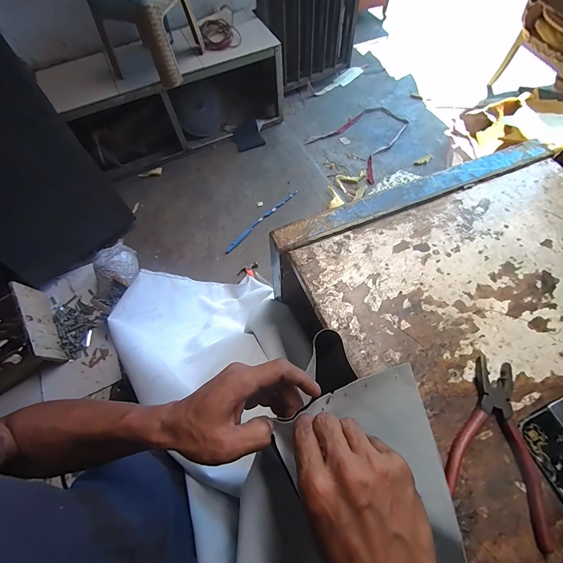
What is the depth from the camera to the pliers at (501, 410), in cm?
34.8
